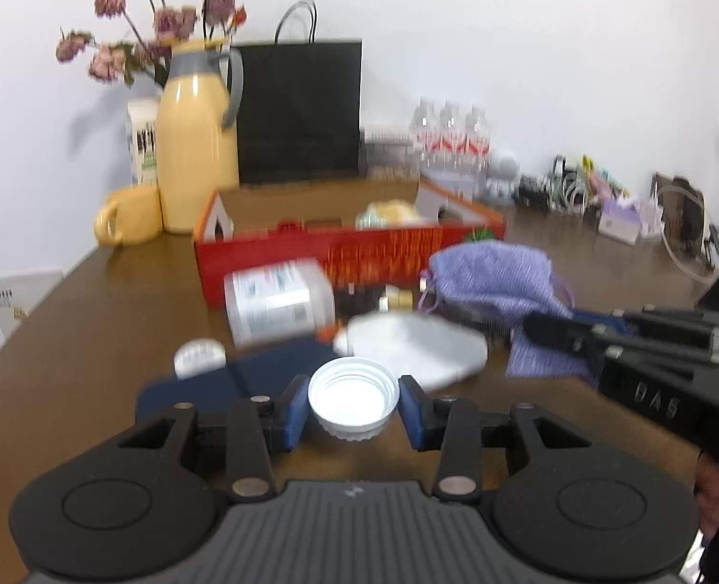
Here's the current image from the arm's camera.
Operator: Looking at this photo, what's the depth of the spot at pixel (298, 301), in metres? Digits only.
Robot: 0.265
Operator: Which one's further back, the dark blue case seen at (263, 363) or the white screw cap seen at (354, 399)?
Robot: dark blue case
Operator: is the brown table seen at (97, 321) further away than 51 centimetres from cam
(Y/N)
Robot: N
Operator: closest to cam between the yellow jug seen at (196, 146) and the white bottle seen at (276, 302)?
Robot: white bottle
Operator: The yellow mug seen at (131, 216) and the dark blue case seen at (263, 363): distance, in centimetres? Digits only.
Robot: 42.4
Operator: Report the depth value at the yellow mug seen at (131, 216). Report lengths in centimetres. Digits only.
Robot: 45.8
